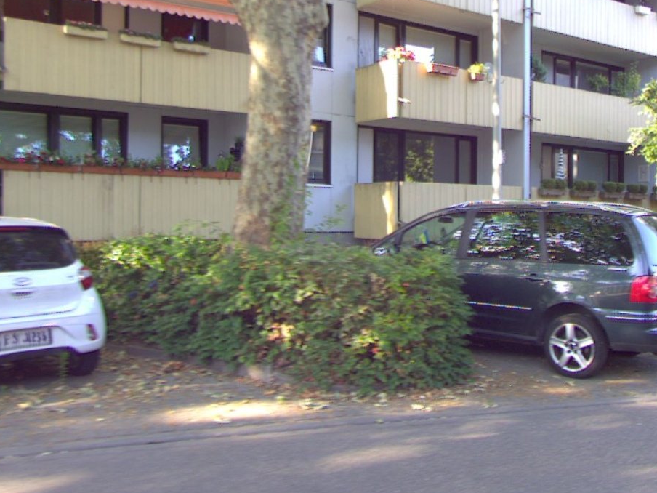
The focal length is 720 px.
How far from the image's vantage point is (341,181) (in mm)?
17804

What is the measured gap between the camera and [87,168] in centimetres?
1424

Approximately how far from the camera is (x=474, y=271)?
794 centimetres

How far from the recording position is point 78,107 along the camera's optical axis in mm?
15996

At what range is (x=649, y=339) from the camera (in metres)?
6.87

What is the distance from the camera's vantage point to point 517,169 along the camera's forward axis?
1894cm

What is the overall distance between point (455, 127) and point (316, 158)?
3.97 meters

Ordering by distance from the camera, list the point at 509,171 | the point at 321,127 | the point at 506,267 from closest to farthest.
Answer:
the point at 506,267 → the point at 321,127 → the point at 509,171

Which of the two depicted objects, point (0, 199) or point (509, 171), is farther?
point (509, 171)

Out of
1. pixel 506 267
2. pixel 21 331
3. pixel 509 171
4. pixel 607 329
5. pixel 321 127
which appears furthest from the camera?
pixel 509 171

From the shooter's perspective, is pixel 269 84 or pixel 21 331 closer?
pixel 21 331

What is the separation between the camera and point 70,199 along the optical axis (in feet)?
47.1

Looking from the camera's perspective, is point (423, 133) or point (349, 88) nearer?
point (349, 88)

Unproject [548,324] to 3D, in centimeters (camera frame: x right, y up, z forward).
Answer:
(237, -80, 764)

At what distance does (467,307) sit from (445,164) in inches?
530

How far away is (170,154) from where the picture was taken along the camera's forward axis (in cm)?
1747

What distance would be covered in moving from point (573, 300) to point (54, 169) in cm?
1049

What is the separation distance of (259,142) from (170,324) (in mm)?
2118

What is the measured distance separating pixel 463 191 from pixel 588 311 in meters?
10.8

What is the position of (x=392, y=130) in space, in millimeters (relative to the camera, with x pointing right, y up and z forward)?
(1686, 2939, 18663)

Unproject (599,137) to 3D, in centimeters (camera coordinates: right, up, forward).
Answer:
(799, 307, 2066)

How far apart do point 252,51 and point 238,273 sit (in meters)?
2.42

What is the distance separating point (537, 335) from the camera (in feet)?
25.2
